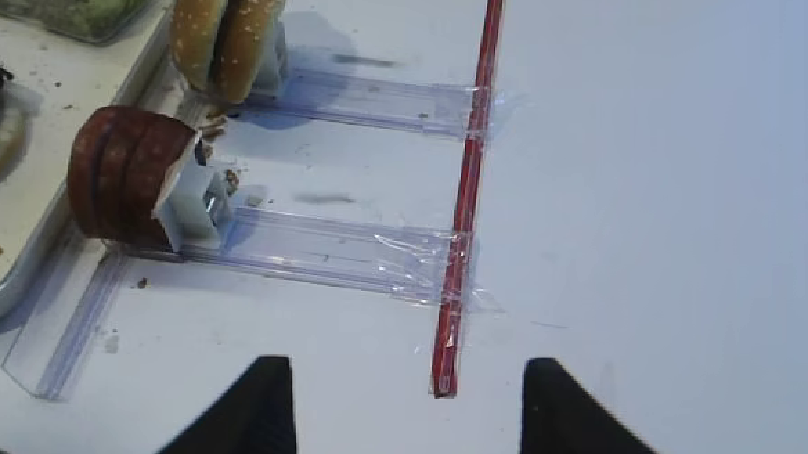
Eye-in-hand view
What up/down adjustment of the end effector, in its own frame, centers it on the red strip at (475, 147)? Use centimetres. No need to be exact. Down: 3 centimetres
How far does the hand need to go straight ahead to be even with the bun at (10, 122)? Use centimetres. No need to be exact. 26 centimetres
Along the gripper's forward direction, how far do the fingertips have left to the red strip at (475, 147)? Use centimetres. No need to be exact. 27 centimetres
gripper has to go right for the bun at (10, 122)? No
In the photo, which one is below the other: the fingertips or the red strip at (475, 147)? The fingertips
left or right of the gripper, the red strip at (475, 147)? Right
